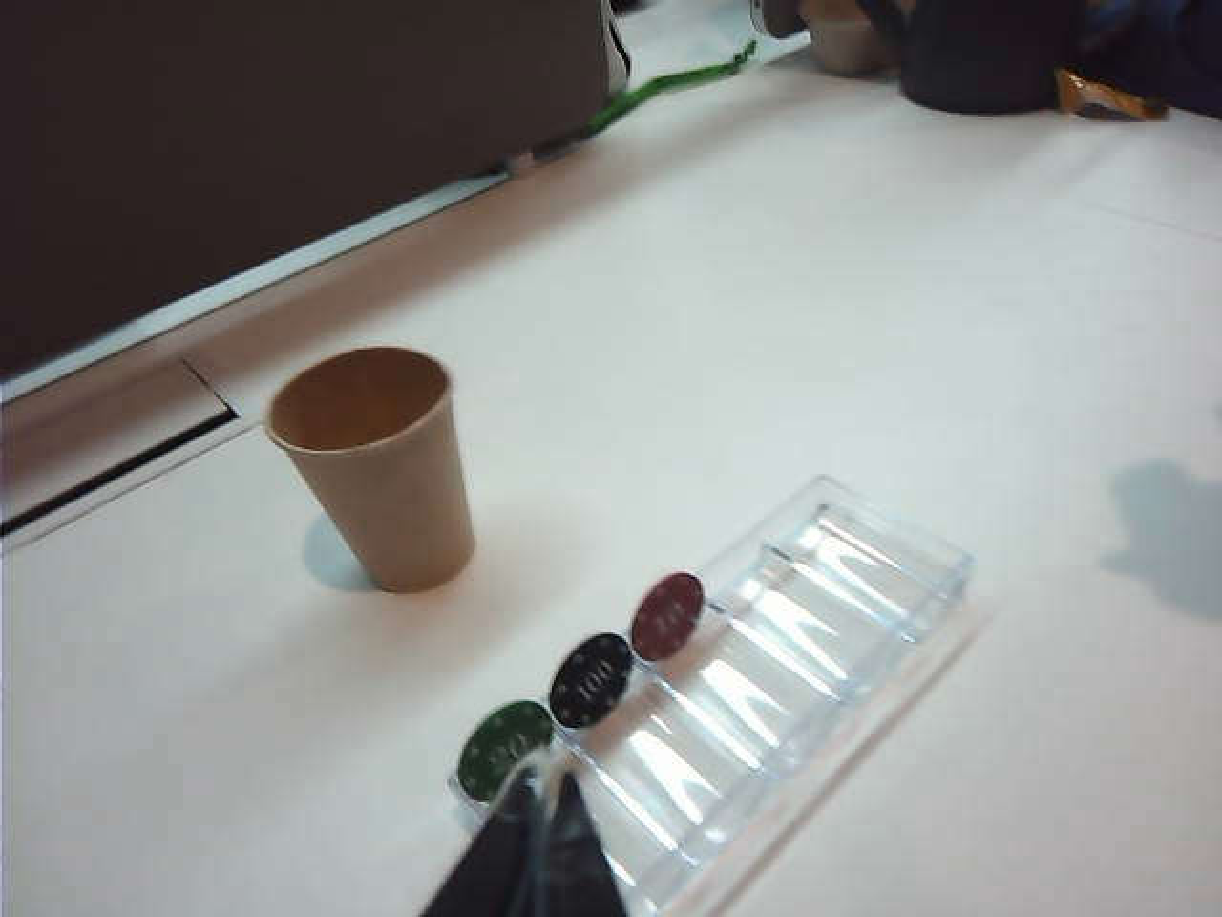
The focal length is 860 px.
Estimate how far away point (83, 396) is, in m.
0.548
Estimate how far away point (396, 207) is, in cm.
66.1
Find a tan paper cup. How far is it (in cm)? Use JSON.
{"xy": [377, 469], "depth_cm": 33.7}
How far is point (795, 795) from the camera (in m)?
0.304
